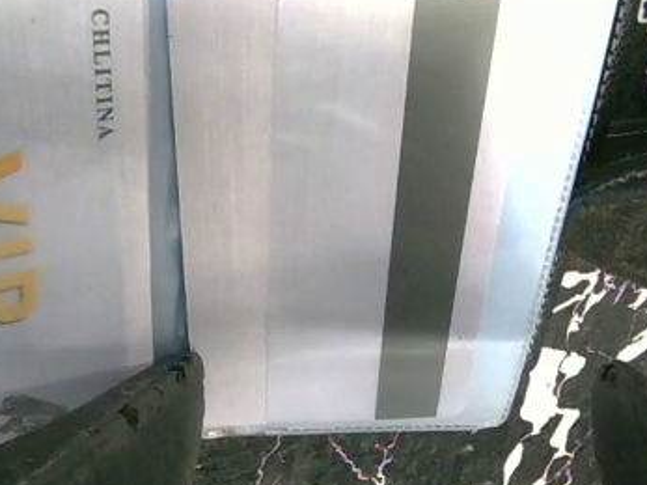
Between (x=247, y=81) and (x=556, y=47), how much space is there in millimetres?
53

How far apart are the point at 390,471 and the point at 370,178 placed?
8.8cm

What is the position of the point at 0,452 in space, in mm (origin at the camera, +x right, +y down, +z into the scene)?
(-39, 26, 102)

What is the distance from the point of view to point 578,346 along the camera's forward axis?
0.197 meters

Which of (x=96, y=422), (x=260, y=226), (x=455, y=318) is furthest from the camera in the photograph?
(x=455, y=318)

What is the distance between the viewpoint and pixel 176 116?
12.9cm

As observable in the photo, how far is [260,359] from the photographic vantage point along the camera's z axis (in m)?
0.154

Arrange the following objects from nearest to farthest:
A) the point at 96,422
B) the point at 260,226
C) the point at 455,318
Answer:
the point at 96,422 < the point at 260,226 < the point at 455,318

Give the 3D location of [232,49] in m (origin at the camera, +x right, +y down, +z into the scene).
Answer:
(-0.013, -0.029, 0.125)

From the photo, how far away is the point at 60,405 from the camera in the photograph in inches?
5.84

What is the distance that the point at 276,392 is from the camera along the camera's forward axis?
0.162 m

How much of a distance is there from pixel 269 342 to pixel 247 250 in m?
0.020

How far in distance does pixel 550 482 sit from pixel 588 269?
0.076 meters

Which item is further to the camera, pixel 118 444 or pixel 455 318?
pixel 455 318

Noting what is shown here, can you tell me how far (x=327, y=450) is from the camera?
185 millimetres

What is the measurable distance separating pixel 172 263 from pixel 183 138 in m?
0.023

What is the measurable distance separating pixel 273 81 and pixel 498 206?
0.165 ft

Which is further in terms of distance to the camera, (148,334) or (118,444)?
(148,334)

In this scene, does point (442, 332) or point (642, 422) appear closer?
point (642, 422)

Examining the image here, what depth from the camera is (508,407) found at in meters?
0.191

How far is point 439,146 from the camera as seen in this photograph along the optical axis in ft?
0.463

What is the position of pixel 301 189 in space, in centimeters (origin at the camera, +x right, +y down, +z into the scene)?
(-0.3, -0.9, 14.0)

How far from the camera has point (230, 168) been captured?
0.135 m
